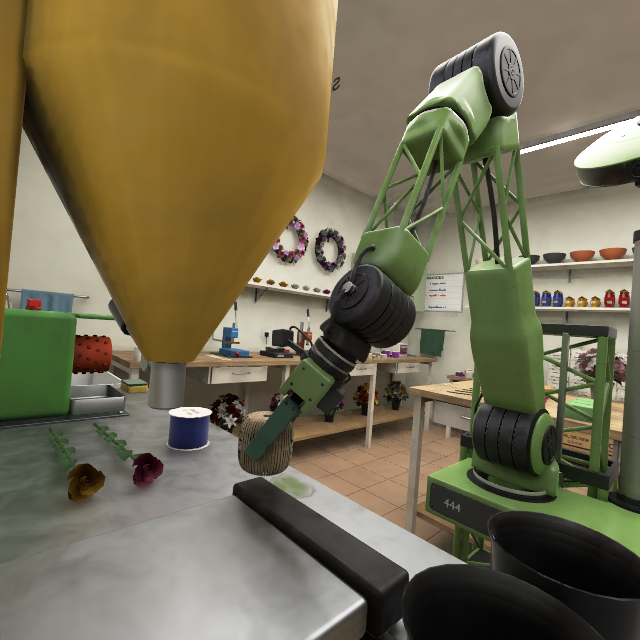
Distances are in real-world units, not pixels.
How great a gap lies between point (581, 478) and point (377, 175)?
3.377 metres

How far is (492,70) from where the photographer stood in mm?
550

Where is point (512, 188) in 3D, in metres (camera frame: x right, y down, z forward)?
(1.977, -1.350, 3.670)

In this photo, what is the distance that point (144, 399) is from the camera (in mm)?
1140

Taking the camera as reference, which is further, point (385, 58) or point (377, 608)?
point (385, 58)

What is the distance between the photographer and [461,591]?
26.1 centimetres

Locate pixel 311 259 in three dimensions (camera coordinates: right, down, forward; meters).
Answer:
(-0.086, -0.611, 3.611)

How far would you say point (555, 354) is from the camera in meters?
3.371

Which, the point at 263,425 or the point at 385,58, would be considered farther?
the point at 385,58

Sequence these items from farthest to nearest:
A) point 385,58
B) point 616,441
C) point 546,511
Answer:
1. point 385,58
2. point 616,441
3. point 546,511

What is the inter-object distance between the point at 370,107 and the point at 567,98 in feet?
4.079

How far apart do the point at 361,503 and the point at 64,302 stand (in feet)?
7.356

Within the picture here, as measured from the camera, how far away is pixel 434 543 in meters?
1.956

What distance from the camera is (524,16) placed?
171.9cm

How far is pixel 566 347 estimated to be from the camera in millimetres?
800

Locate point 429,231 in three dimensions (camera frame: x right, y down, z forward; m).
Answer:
(1.454, -1.175, 4.746)

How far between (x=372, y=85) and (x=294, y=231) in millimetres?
1448

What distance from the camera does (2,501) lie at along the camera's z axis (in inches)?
19.61

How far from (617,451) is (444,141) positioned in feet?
4.417

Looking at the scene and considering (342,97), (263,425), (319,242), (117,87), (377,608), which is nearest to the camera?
(117,87)

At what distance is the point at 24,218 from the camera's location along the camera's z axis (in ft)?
6.836

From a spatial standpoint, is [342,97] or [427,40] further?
[342,97]

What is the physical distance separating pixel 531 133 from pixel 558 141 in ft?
0.656
